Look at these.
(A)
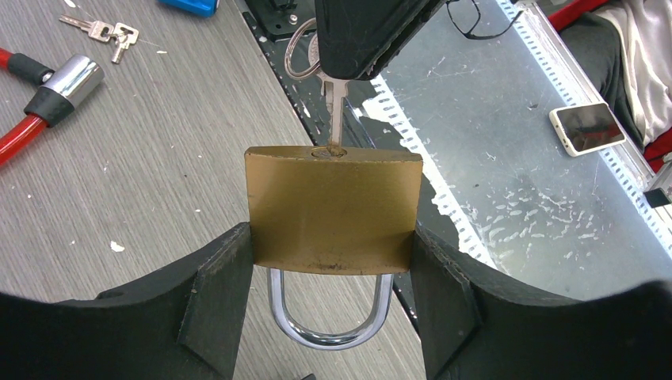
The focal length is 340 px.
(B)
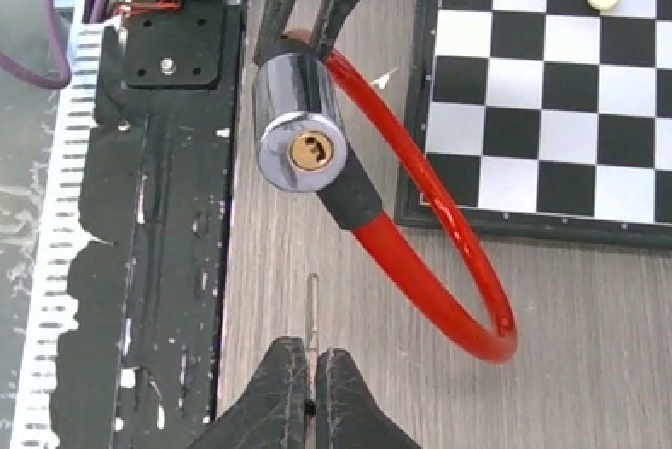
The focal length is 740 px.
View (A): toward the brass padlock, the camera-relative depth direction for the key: closer
